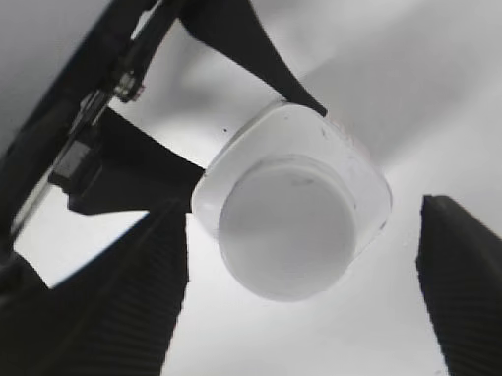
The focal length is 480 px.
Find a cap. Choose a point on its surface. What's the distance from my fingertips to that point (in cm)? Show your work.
Where the fingertips would meet: pixel (304, 233), depth ~ 12.1 cm
Cap: pixel (284, 227), depth ~ 13.6 cm
Ahead = object depth - fingertip depth = 13.6 - 12.1 = 1.5 cm
Right of the fingertips ~ -0.6 cm
Down from the fingertips ~ 0.2 cm
Total distance = sqrt(ahead**2 + right**2 + down**2) = sqrt(1.5**2 + (-0.6)**2 + 0.2**2) = 1.6 cm
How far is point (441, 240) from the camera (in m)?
0.103
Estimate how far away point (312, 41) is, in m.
0.258
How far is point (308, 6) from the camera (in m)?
0.256
